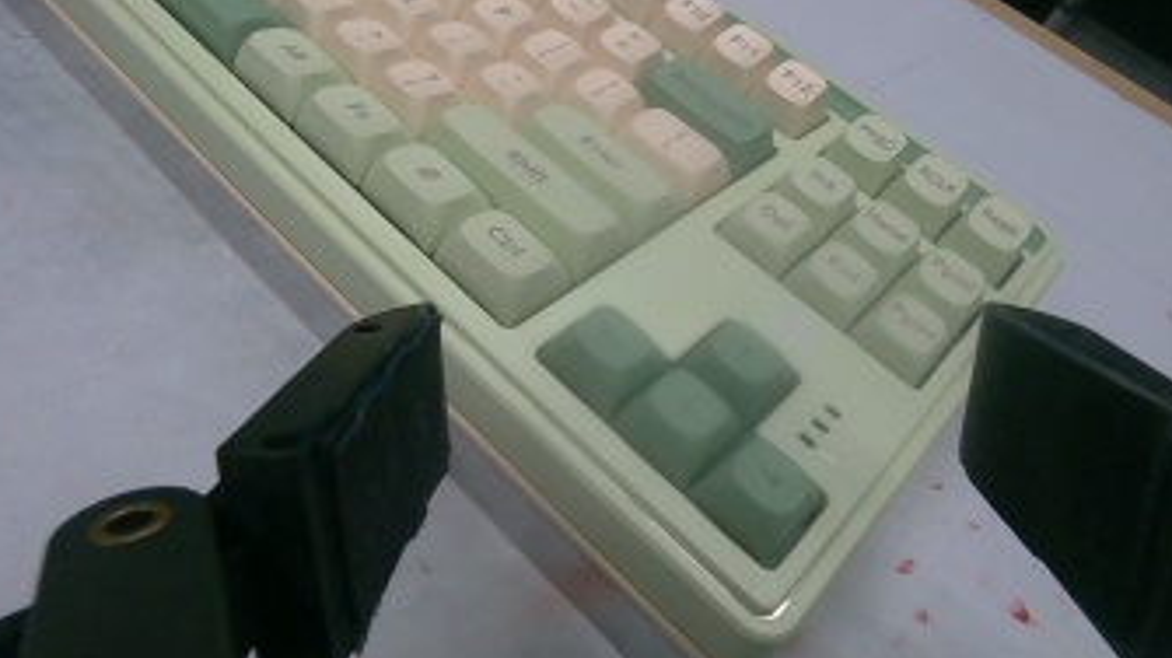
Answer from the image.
Q: Verify: width of the Ctrl key at 495,257 > 3.7 cm?
A: no
Q: Please report the distance between the lens and the Ctrl key at 495,257.
A: Maybe 14.7 cm.
Q: Let me know the depth of the keyboard.
A: That's 17.6 cm.
